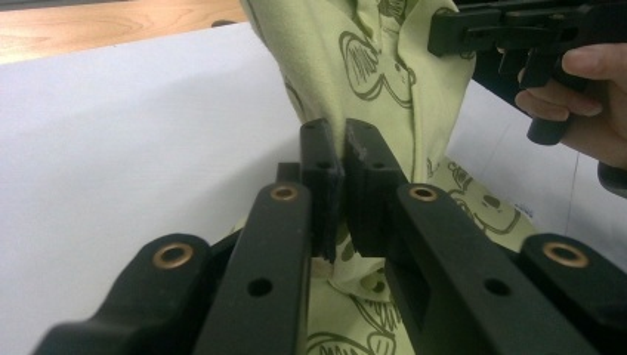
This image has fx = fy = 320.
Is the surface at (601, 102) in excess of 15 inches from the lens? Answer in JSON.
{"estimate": false}
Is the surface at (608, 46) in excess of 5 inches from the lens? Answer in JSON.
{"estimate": true}
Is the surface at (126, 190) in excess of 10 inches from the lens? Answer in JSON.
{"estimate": false}
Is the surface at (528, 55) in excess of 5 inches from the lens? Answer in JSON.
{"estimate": true}
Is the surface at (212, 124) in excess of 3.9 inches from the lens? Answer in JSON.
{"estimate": true}
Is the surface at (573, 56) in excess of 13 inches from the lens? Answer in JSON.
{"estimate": false}
